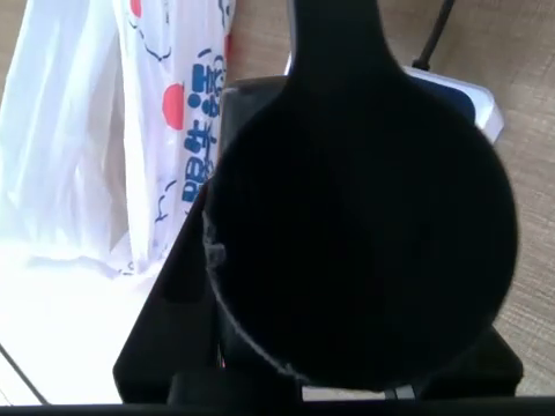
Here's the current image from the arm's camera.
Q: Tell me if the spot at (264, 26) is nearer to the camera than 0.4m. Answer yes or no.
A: Yes.
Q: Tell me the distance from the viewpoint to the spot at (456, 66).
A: Around 0.203m.
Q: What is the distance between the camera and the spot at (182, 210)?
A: Around 0.249m.
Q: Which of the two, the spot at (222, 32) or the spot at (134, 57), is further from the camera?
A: The spot at (222, 32).
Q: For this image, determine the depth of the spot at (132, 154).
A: Around 0.212m.
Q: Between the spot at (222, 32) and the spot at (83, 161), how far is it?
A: Around 0.173m.
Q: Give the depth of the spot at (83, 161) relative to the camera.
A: Around 0.321m.
